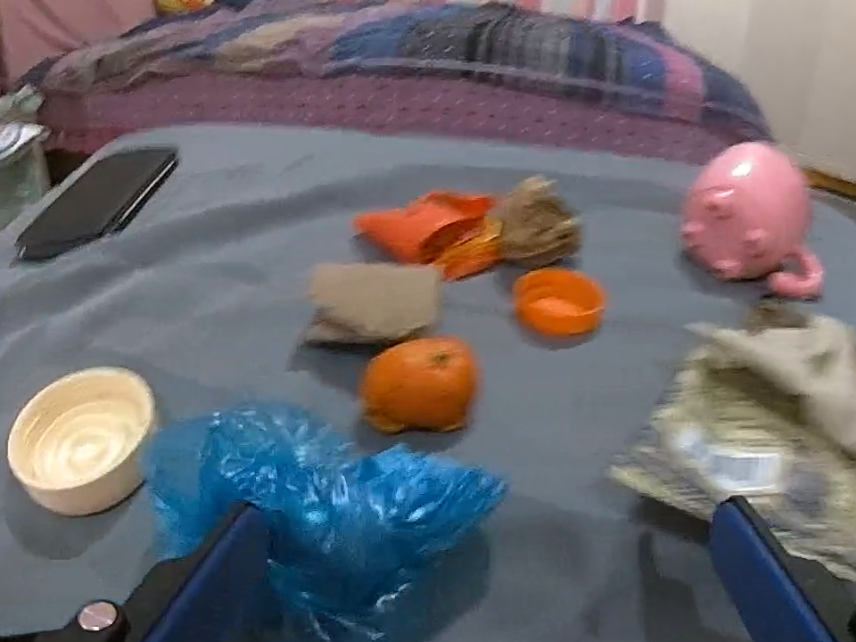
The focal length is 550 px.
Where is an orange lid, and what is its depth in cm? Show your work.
Location: (561, 301)
Opposite edges: (513, 304), (604, 304)
Apparent size = 604 - 513 = 91 px
Real size ≈ 4.4 cm
Distance = focal length · real size / apparent size = 550 · 4.4 / 91 = 26.6 cm
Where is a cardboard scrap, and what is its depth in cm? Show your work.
Location: (373, 301)
Opposite edges: (310, 304), (441, 304)
Apparent size = 441 - 310 = 131 px
Real size ≈ 5.2 cm
Distance = focal length · real size / apparent size = 550 · 5.2 / 131 = 21.8 cm
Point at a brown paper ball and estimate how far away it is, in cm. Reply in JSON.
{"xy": [542, 229], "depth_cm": 27.5}
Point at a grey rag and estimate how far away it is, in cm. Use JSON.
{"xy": [829, 384], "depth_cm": 16.2}
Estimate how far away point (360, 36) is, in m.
1.119
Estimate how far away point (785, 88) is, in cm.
211.2
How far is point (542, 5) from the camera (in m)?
2.602
